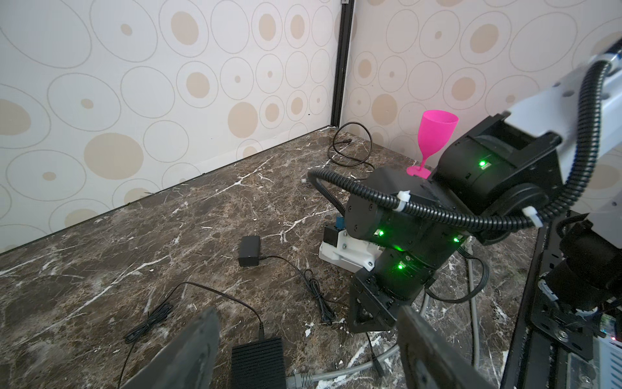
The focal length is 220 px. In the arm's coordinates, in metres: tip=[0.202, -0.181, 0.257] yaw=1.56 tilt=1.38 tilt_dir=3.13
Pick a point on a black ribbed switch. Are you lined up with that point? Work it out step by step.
Black ribbed switch: pixel (259, 360)
Going straight down, the gripper lands: below the picture
Gap right in the picture ≈ -0.054 m
Gap up in the picture ≈ 0.055 m
Picture right, in the arm's axes = (cos(yaw), sin(yaw)) = (cos(1.56), sin(1.56)) = (0.011, 1.000)
Picture up, in the arm's axes = (-sin(yaw), cos(yaw)) = (-1.000, 0.011)
Move = gap right · picture right + gap up · picture up = -0.054 · (0.011, 1.000) + 0.055 · (-1.000, 0.011) = (-0.056, -0.053) m
Target = tip + move = (0.202, -0.181) + (-0.056, -0.053) = (0.146, -0.234) m
Distance to move = √((-0.056)² + (-0.053)²) = 0.077 m
Lined up (within 0.02 m)? 0.077 ≥ 0.02, so no
